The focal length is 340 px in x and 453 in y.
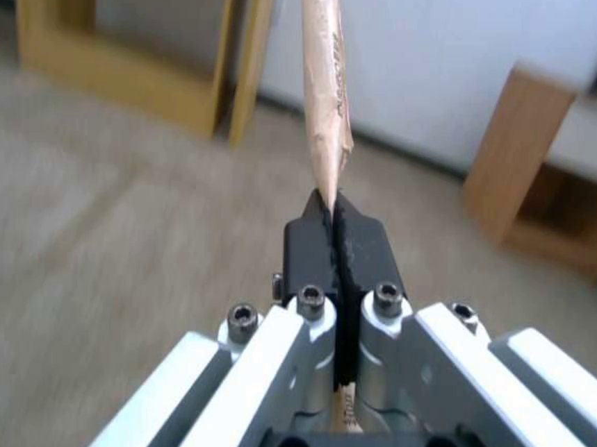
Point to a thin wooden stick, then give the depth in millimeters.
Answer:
(324, 81), 132 millimeters

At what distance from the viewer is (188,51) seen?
4.401 ft

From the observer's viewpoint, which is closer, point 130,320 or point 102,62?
point 130,320

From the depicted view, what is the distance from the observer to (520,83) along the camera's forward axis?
1089mm

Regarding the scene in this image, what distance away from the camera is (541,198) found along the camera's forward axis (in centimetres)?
127.6

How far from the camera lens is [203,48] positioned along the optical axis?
4.387ft

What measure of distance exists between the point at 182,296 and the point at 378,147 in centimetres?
112.5

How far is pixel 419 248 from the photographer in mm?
924

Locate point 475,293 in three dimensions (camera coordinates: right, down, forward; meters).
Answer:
(0.438, 0.131, 0.840)

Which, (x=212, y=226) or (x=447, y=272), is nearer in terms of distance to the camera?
(x=212, y=226)

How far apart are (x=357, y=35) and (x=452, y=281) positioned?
32.54 inches

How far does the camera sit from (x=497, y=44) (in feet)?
4.334

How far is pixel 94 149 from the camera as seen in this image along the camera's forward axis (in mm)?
766

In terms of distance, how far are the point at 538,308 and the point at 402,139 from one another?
74.3cm

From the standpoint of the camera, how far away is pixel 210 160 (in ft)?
2.968

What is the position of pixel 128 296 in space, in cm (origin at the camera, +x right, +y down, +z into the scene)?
(-25.7, 8.3, 51.3)

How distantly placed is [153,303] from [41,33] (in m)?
0.796

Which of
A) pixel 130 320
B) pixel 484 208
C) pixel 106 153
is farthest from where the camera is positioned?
pixel 484 208
